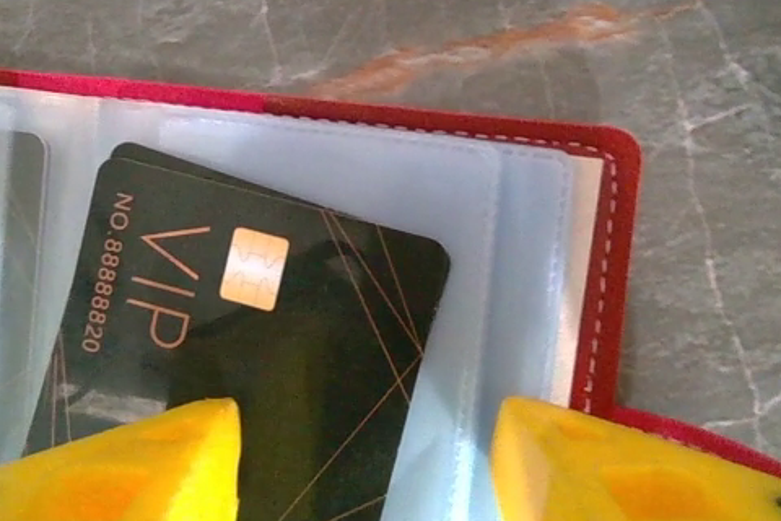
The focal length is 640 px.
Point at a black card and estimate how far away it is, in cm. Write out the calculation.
Location: (218, 290)
Edges: (61, 334), (402, 427)
Size in the image = √((402 − 61)² + (427 − 334)²) = 353 px
True size ≈ 5.6 cm
Depth = focal length × true size ÷ size in the image = 640 × 5.6 ÷ 353 = 10.2 cm
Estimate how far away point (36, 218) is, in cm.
10.8
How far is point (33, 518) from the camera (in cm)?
6.3
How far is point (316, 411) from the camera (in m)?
0.10
